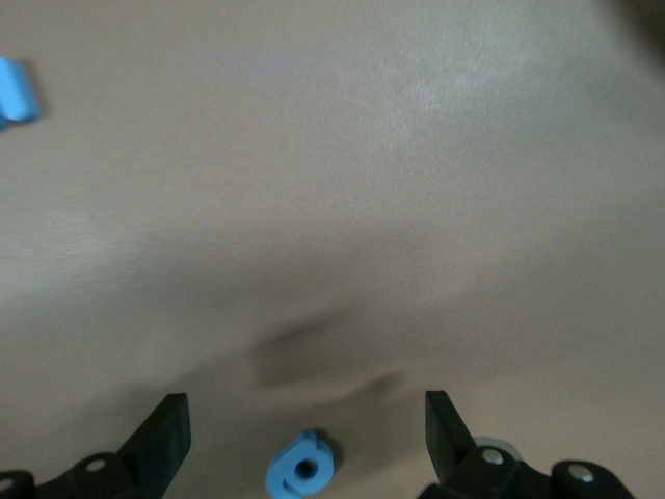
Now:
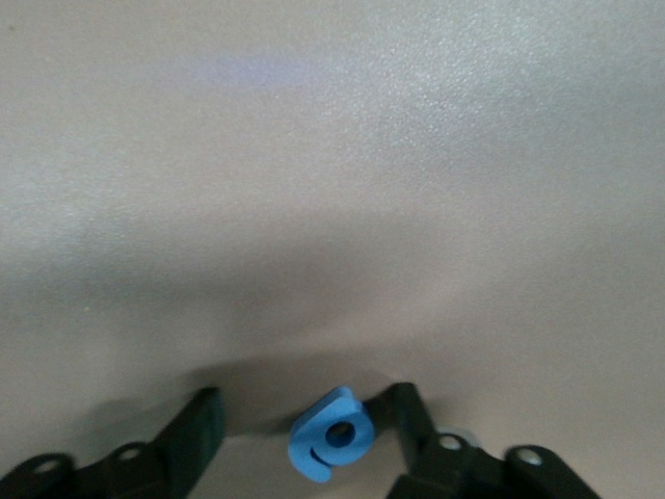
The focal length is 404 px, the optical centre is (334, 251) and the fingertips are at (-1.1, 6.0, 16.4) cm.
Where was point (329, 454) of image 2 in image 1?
[299, 485]
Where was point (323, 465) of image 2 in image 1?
[294, 494]
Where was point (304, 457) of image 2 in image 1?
[279, 487]
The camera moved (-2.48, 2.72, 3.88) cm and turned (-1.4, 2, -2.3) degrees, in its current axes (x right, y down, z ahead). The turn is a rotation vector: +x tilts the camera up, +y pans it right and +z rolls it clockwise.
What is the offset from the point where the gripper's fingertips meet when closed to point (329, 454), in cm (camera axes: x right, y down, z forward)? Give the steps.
In image 1: (299, 485)
Lens distortion: small
Without the rotation = (299, 485) rotated by (1.4, -2, 2.3) degrees = (276, 471)
Parallax in x = 276 − 329 = -53 px
Pixels from centre = 276 − 334 = -58 px
Depth = (focal length × move right − pixels from centre × move ahead) ÷ parallax = (404 × (-2.48) − (-58) × 3.88) ÷ (-53) = (-1001.92 − (-225.04)) ÷ (-53) = -776.88 ÷ (-53) = 14.7 cm
Right of the camera = (x − centre x) × depth ÷ focal length = (329 − 334) × 14.7 ÷ 404 = -0.2 cm
Down from the camera = (y − centre y) × depth ÷ focal length = (454 − 251) × 14.7 ÷ 404 = 7.4 cm
Offset = (right, down, depth) − fingertips = (-0.2, 7.4, 14.7) − (-1.1, 6.0, 16.4) = (0.9, 1.4, -1.7) cm
If I closed now, would that point be between the fingertips? maybe
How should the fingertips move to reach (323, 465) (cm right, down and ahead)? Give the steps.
In image 1: (294, 494)
Lens distortion: small
Without the rotation = (294, 494) rotated by (1.4, -2, 2.3) degrees = (271, 480)
Parallax in x = 271 − 323 = -52 px
Pixels from centre = 271 − 334 = -63 px
Depth = (focal length × move right − pixels from centre × move ahead) ÷ parallax = (404 × (-2.48) − (-63) × 3.88) ÷ (-52) = (-1001.92 − (-244.44)) ÷ (-52) = -757.48 ÷ (-52) = 14.6 cm
Right of the camera = (x − centre x) × depth ÷ focal length = (323 − 334) × 14.6 ÷ 404 = -0.4 cm
Down from the camera = (y − centre y) × depth ÷ focal length = (465 − 251) × 14.6 ÷ 404 = 7.7 cm
Offset = (right, down, depth) − fingertips = (-0.4, 7.7, 14.6) − (-1.1, 6.0, 16.4) = (0.7, 1.7, -1.8) cm
If I closed now, would that point be between the fingertips? maybe
